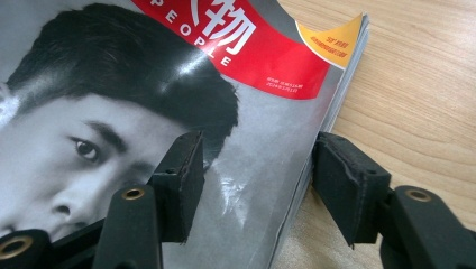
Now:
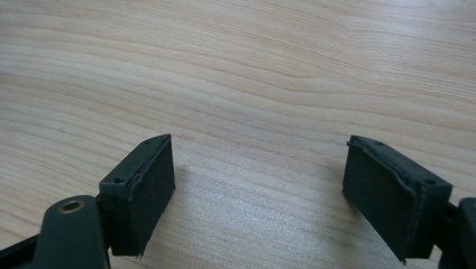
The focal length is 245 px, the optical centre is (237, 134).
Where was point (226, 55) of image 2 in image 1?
[344, 100]
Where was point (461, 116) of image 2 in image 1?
out of view
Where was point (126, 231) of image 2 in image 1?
on the gripper
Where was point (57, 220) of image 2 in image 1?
on the gripper
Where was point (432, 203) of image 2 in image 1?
on the gripper
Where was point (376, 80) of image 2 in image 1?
out of view
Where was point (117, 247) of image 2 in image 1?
on the gripper
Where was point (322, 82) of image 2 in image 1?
[454, 149]
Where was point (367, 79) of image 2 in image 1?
out of view
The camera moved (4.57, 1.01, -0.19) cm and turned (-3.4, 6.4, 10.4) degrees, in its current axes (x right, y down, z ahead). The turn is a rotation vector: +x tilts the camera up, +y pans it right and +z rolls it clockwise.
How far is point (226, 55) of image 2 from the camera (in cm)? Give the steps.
Match in image 1: (344, 100)
Lens distortion: small
Corrected for the turn = (344, 100) rotated by (3.4, -6.4, -10.4) degrees = (305, 71)
Parallax in x = 305 - 226 = 79 px
Pixels from centre = 305 - 237 = 68 px
Depth = (focal length · move right - pixels from centre · move ahead) / parallax = (245 · 4.57 - 68 · (-0.19)) / 79 = (1119.65 - (-12.92)) / 79 = 1132.57 / 79 = 14.3 cm
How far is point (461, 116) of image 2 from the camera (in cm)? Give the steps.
Match in image 1: out of view, so can't triangulate
Depth ≈ 12.1 cm
